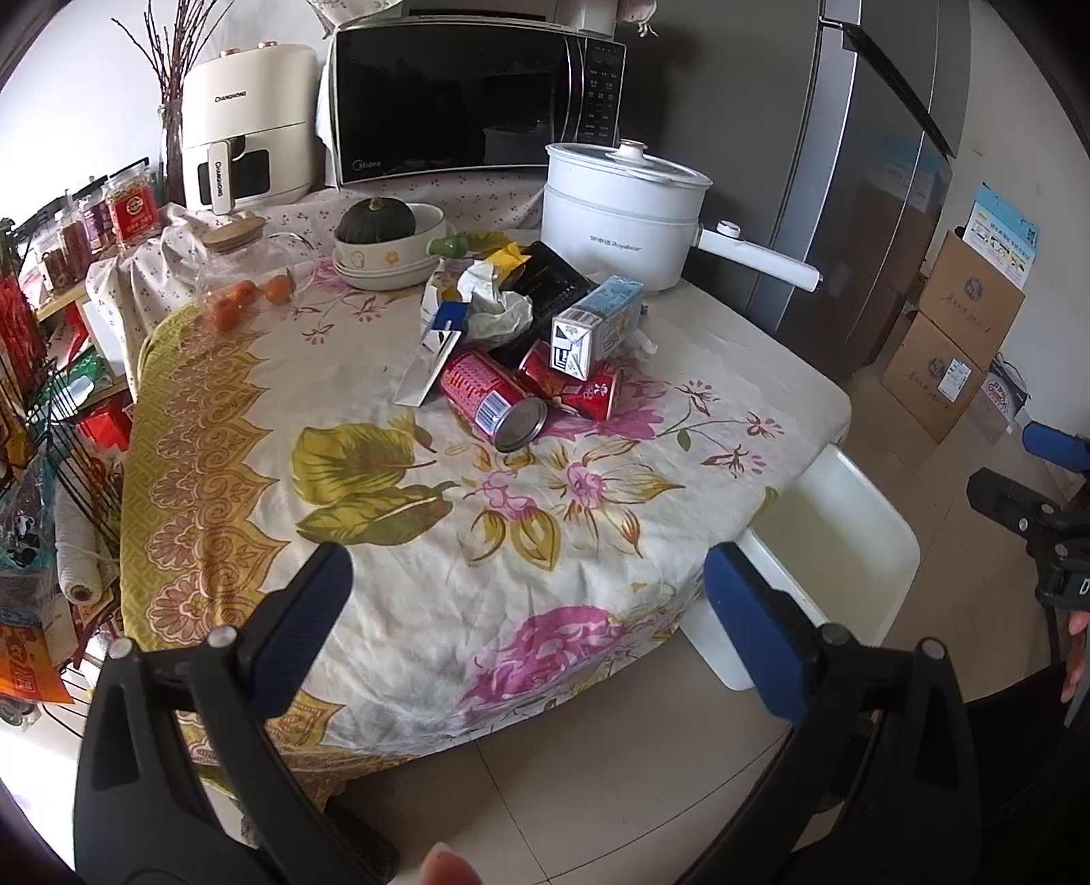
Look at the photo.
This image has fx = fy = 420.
Q: Should the camera swing left or right to bring the squash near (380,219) toward the centre of the view?
Options: right | left
A: left
Q: If the camera turned away from the squash by mistake, from which edge of the view would the squash leave, right or left?
Options: right | left
A: left
